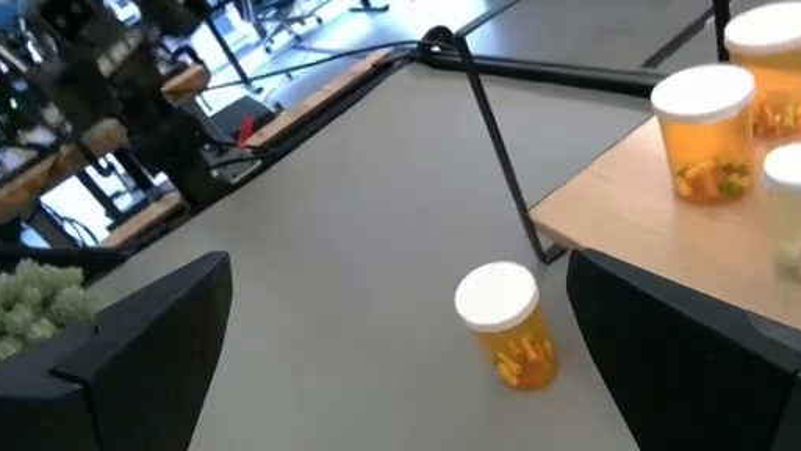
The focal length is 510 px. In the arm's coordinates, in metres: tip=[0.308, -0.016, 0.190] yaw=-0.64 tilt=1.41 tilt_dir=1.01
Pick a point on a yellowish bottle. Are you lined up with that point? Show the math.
Yellowish bottle: pixel (778, 35)
Spot straight below the gripper: below the picture
Error right in the picture ≈ 0.190 m
Error up in the picture ≈ 0.190 m
Picture right, in the arm's axes = (cos(yaw), sin(yaw)) = (cos(-0.64), sin(-0.64)) = (0.802, -0.597)
Picture up, in the arm's axes = (-sin(yaw), cos(yaw)) = (0.597, 0.802)
Move = error right * picture right + error up * picture up = 0.190 * (0.802, -0.597) + 0.190 * (0.597, 0.802) = (0.266, 0.039) m
Goal = tip + move = (0.308, -0.016) + (0.266, 0.039) = (0.574, 0.023) m
Length of the move = sqrt(0.266^2 + 0.039^2) = 0.269 m
Lined up (within 0.02 m)? 0.269 >= 0.02, so no
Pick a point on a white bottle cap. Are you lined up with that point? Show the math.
White bottle cap: pixel (704, 93)
Spot straight below the gripper: below the picture
Error right in the picture ≈ 0.139 m
Error up in the picture ≈ 0.166 m
Picture right, in the arm's axes = (cos(yaw), sin(yaw)) = (cos(-0.64), sin(-0.64)) = (0.802, -0.597)
Picture up, in the arm's axes = (-sin(yaw), cos(yaw)) = (0.597, 0.802)
Move = error right * picture right + error up * picture up = 0.139 * (0.802, -0.597) + 0.166 * (0.597, 0.802) = (0.211, 0.050) m
Goal = tip + move = (0.308, -0.016) + (0.211, 0.050) = (0.519, 0.034) m
Length of the move = sqrt(0.211^2 + 0.050^2) = 0.217 m
Lined up (within 0.02 m)? 0.217 >= 0.02, so no
